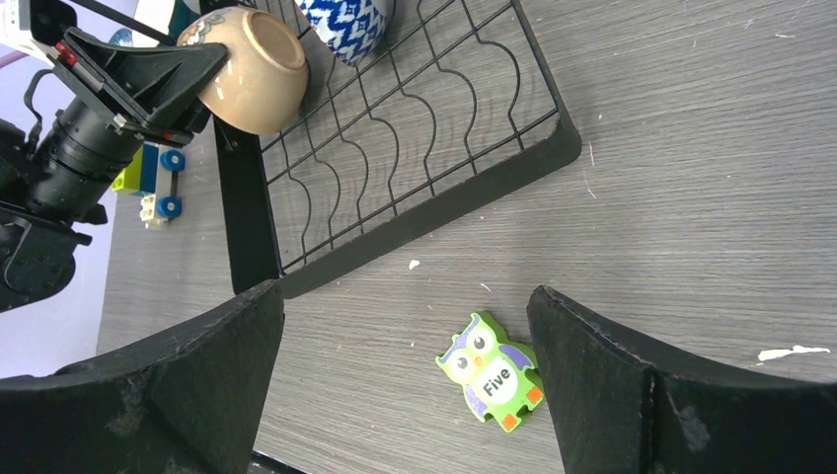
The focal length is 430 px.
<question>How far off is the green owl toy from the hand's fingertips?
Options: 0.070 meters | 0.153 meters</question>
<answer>0.153 meters</answer>
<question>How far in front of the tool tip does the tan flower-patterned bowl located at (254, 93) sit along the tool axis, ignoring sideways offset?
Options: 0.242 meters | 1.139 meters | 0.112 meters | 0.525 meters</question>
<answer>0.242 meters</answer>
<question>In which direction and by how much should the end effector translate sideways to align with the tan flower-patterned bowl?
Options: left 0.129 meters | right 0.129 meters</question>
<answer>left 0.129 meters</answer>
